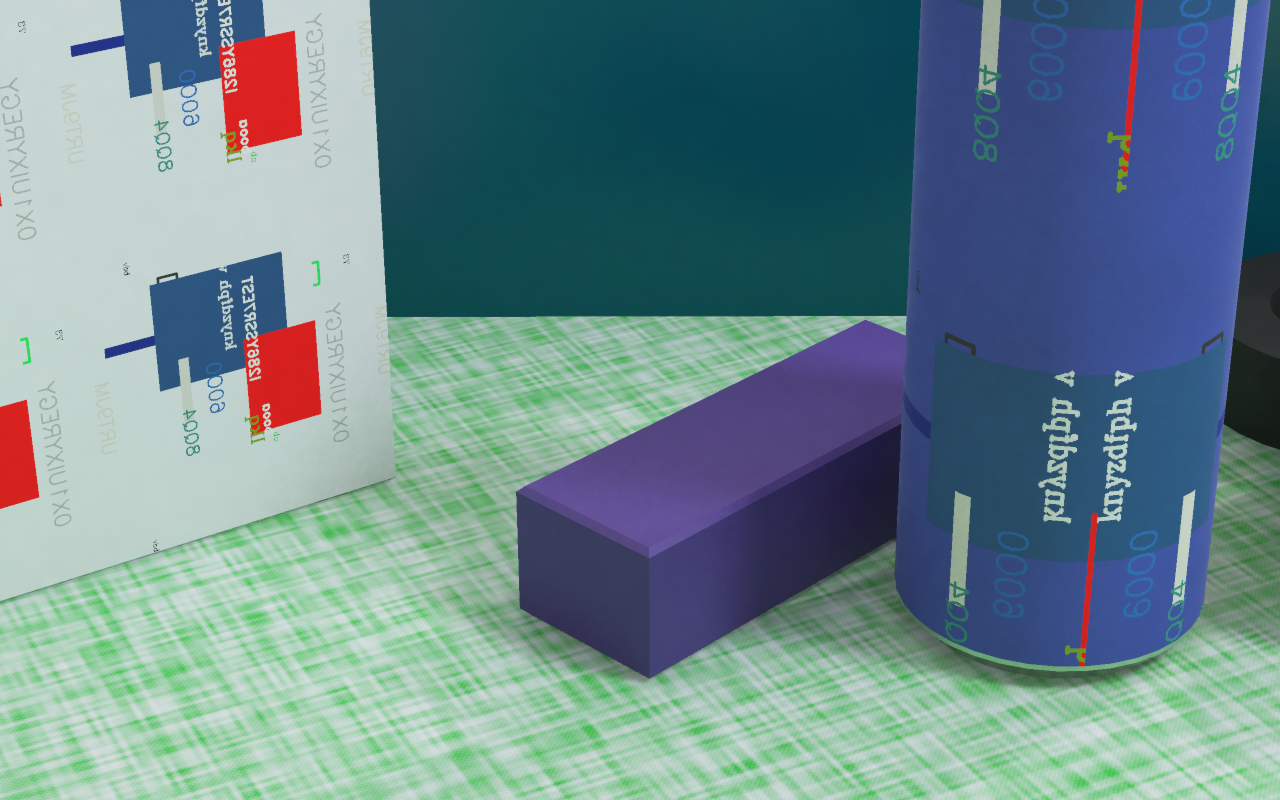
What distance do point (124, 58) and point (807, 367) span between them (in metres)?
0.136

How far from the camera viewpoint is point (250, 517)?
0.483 m

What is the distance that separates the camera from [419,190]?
548mm

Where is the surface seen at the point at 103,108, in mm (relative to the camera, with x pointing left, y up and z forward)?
(89, 48, 434)

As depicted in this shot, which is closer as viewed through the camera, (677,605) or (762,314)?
(677,605)

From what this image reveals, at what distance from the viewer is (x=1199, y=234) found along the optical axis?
1.315 feet

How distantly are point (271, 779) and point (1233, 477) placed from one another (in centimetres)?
19.6

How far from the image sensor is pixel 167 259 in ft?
1.482

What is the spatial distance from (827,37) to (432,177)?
0.087m

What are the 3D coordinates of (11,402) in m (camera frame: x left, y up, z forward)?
(0.107, 0.000, 0.445)

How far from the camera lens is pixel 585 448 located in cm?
50.9

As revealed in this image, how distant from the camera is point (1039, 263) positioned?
1.312 ft

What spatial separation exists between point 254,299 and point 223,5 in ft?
0.180

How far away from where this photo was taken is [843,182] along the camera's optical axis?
1.794ft

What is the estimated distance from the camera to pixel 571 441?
51.2 centimetres

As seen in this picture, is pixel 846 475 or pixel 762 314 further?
pixel 762 314

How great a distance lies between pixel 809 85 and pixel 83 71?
0.544 feet

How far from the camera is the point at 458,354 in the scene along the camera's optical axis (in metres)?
0.546

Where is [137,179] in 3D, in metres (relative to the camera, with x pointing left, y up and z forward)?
(0.085, 0.037, 0.442)

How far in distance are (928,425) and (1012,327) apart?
28mm

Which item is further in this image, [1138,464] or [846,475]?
[846,475]

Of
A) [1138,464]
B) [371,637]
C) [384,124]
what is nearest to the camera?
[1138,464]

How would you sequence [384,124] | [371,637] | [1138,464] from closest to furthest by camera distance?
[1138,464] → [371,637] → [384,124]
